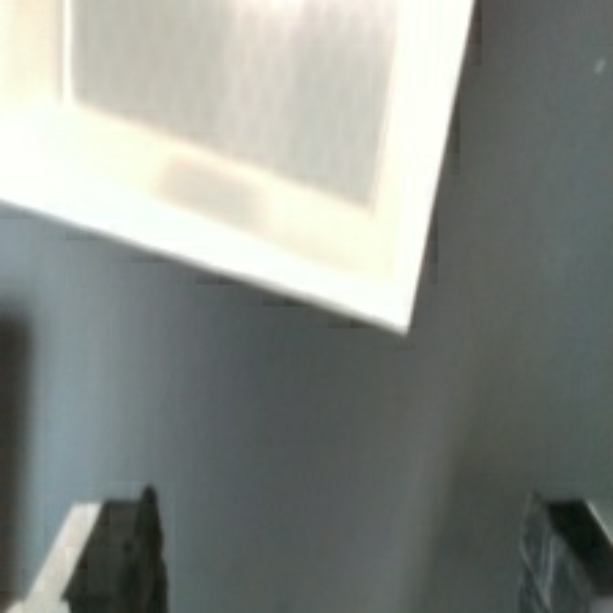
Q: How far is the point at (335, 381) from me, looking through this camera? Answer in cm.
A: Approximately 16.0cm.
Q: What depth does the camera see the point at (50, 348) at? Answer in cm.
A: It's 15.3cm away.
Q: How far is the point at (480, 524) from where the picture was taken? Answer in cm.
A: 17.7cm, roughly.
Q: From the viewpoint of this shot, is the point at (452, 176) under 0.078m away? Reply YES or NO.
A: NO
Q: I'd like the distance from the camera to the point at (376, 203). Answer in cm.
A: Roughly 14.5cm from the viewpoint.
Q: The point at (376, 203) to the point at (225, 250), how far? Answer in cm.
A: Roughly 5.6cm in a straight line.
